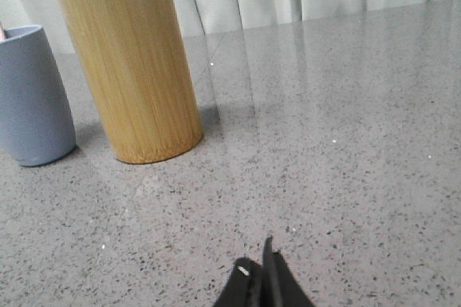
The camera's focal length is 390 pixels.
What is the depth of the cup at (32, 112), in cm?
34.2
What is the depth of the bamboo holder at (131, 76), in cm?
29.7
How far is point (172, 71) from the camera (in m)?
0.298
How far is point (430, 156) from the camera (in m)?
0.270
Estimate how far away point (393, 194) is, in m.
0.241
